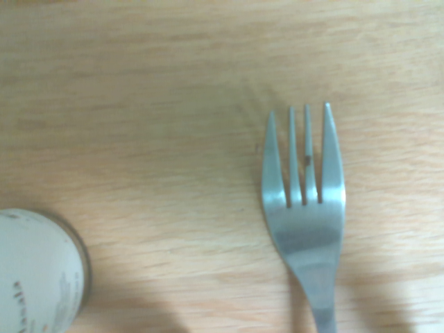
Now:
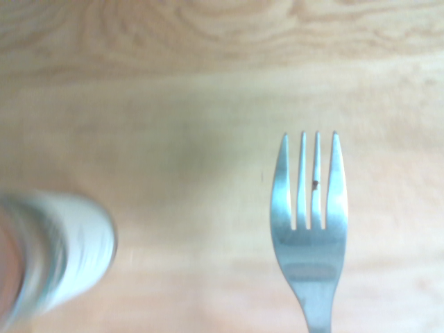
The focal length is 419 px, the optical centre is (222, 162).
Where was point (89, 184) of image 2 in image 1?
[10, 169]
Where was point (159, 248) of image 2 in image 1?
[114, 253]
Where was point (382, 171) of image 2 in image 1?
[421, 138]
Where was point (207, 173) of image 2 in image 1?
[176, 148]
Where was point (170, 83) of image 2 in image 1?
[117, 20]
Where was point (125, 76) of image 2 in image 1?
[52, 11]
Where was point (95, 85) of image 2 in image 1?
[10, 26]
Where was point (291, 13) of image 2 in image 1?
out of view
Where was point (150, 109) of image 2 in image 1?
[90, 58]
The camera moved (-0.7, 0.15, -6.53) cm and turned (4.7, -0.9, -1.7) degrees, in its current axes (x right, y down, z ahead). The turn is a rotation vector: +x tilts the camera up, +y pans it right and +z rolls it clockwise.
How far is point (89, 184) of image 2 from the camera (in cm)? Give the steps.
In image 1: (10, 169)
Lens distortion: small
Corrected for the turn = (10, 169) rotated by (-4.7, 0.9, 1.7) degrees = (17, 197)
Disparity in x = 17 - 89 = -72 px
Pixels from centre = 17 - 222 = -205 px
Depth = (focal length * move right - pixels from centre * move ahead) / disparity = (419 * (-0.7) - (-205) * (-6.53)) / (-72) = (-293.3 - 1338.65) / (-72) = -1631.95 / (-72) = 22.7 cm
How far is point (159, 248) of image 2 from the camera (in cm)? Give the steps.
In image 1: (114, 253)
Lens distortion: small
Corrected for the turn = (114, 253) rotated by (-4.7, 0.9, 1.7) degrees = (116, 286)
Disparity in x = 116 - 159 = -43 px
Pixels from centre = 116 - 222 = -106 px
Depth = (focal length * move right - pixels from centre * move ahead) / disparity = (419 * (-0.7) - (-106) * (-6.53)) / (-43) = (-293.3 - 692.18) / (-43) = -985.48 / (-43) = 22.9 cm
